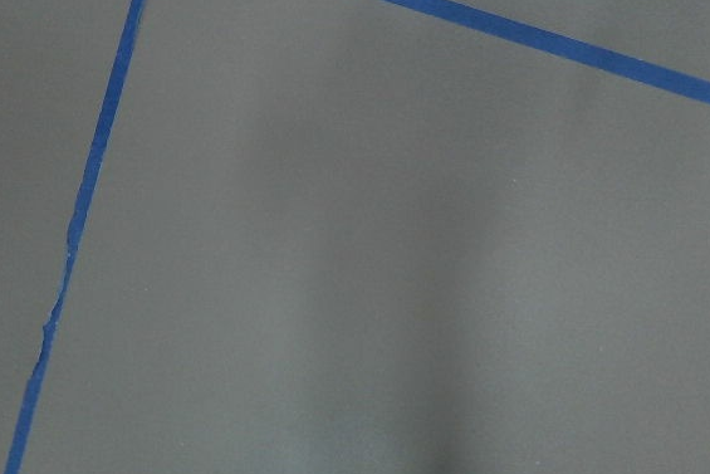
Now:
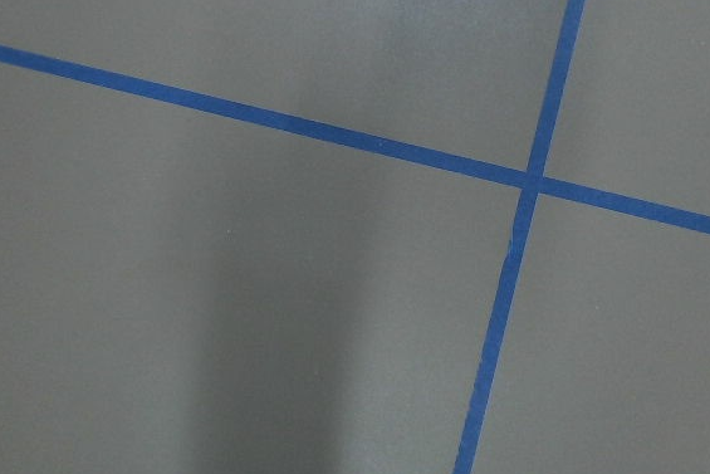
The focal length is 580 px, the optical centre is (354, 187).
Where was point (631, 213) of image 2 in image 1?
out of view
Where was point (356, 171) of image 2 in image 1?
[679, 124]
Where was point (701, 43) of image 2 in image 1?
out of view
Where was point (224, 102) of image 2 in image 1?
[524, 27]
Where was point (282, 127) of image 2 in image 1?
[592, 63]
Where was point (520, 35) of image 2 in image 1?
out of view
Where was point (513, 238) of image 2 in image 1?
out of view
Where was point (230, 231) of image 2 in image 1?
[514, 180]
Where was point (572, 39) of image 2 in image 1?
out of view
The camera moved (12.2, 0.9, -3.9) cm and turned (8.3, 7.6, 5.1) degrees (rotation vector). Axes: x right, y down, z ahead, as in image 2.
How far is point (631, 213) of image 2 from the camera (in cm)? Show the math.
Same point in image 1: out of view, so can't triangulate
Estimated depth ≈ 34.4 cm
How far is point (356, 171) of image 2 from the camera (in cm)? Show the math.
Same point in image 1: (679, 124)
Lens distortion: small
With the camera's turn undone = (679, 124) rotated by (-8.3, -7.6, -5.1) degrees = (580, 186)
Parallax in x = 580 - 356 = 224 px
Pixels from centre = 580 - 354 = 226 px
Depth = (focal length × move right - pixels from centre × move ahead) / parallax = (580 × 12.2 - 226 × (-3.9)) / 224 = (7076 - (-881.4)) / 224 = 7957.4 / 224 = 35.5 cm
